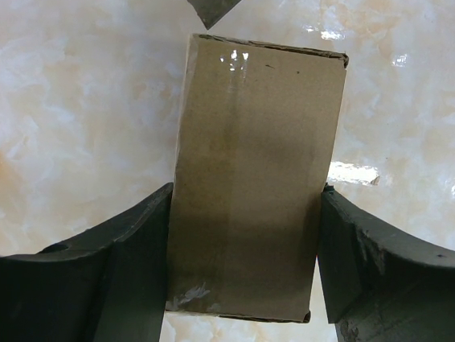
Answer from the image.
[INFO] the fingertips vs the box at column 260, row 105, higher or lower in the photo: lower
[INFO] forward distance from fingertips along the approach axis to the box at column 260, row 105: 6 mm
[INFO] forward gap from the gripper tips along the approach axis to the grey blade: 23 mm
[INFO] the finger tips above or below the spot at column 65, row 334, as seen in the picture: above
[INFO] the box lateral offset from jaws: 6 mm right
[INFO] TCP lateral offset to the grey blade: 11 mm left
